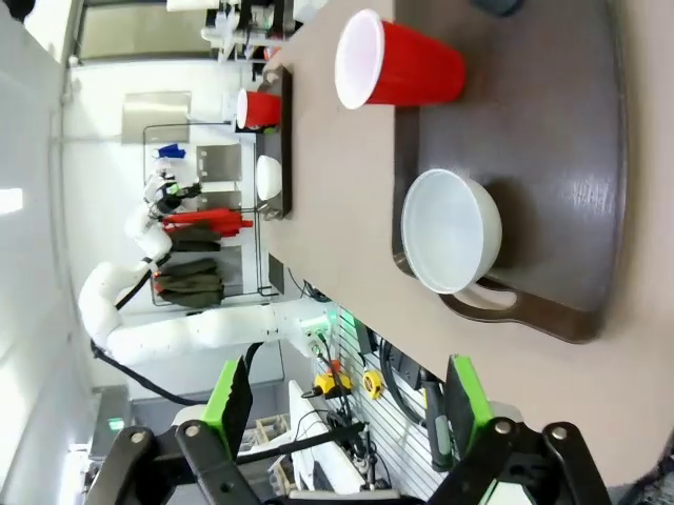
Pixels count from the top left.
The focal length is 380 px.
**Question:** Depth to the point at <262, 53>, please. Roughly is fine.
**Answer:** 10 feet

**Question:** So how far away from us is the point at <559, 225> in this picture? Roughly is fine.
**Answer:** 1 foot

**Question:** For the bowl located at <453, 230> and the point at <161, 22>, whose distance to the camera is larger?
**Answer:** the point at <161, 22>

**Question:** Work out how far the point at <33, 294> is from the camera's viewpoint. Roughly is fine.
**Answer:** 9 feet

